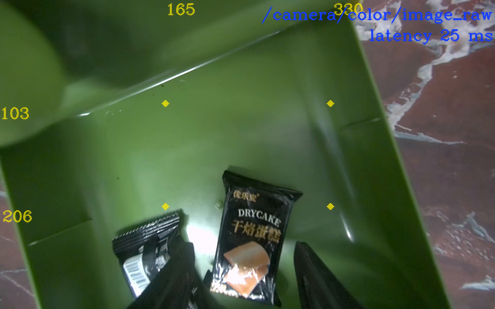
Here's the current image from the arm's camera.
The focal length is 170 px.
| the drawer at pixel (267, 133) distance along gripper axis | 57 mm |
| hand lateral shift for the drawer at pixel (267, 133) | right 17 mm |
